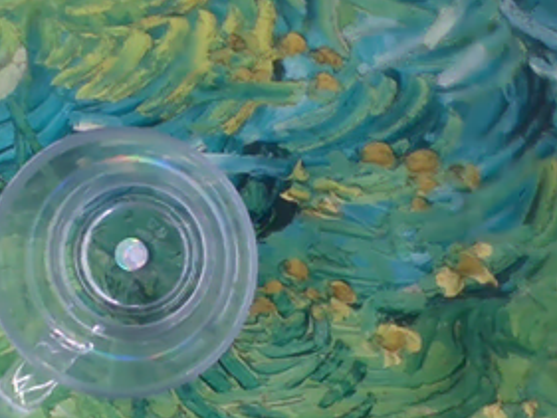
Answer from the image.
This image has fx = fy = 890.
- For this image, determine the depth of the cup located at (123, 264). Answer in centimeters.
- approximately 38.8 centimeters
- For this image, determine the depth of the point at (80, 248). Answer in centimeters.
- approximately 38.6 centimeters
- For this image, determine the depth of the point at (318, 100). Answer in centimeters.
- approximately 40.5 centimeters
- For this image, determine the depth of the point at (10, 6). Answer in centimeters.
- approximately 38.9 centimeters
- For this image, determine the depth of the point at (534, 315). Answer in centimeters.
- approximately 41.2 centimeters
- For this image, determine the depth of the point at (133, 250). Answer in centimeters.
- approximately 38.9 centimeters
